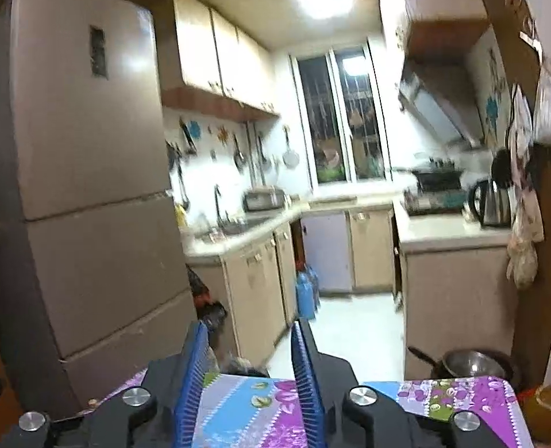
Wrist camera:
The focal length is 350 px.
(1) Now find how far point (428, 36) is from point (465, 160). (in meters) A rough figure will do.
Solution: 0.91 meters.
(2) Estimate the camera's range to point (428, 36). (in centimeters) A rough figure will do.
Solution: 135 centimeters.
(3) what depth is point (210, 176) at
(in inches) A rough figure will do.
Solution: 105 inches.
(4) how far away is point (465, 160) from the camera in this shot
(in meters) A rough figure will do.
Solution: 1.98 meters.
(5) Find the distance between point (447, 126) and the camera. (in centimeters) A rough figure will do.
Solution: 200 centimeters.
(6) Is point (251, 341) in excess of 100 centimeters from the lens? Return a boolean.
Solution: True
